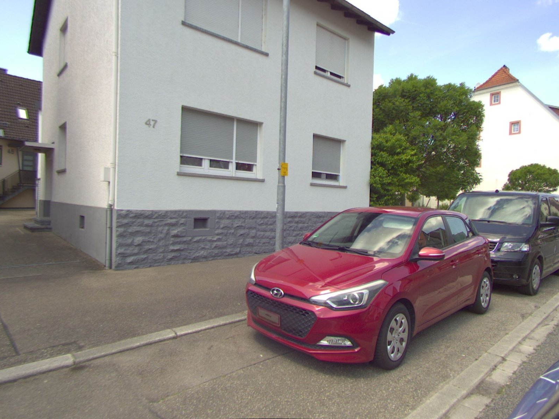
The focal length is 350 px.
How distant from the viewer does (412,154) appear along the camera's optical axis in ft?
39.3

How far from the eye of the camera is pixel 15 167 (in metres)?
23.0

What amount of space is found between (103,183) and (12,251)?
112 inches

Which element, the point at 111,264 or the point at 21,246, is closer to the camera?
the point at 111,264

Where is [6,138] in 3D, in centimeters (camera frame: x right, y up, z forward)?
(-1724, 432, 2152)

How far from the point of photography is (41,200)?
12.6 metres

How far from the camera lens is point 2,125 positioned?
875 inches

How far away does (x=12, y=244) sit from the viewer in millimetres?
8608

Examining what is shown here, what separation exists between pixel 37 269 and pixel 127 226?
168 centimetres

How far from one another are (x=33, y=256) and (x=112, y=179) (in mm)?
2706

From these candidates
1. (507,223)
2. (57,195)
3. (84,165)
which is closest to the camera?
(507,223)

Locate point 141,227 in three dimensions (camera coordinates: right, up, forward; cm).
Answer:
(-268, -33, 668)

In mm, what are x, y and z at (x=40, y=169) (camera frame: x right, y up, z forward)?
(-8940, 1452, 12798)

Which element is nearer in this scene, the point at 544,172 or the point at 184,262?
the point at 184,262

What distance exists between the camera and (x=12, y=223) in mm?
13205

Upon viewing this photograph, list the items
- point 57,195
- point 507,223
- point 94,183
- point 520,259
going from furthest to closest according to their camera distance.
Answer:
1. point 57,195
2. point 94,183
3. point 507,223
4. point 520,259

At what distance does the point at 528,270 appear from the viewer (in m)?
6.00

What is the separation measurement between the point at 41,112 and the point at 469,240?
14.6 metres

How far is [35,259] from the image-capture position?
6.99 meters

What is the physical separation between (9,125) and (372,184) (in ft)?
79.2

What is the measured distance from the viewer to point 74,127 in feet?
29.4

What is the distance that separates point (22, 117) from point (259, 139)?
23393 mm

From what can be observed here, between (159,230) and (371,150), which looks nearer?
(159,230)
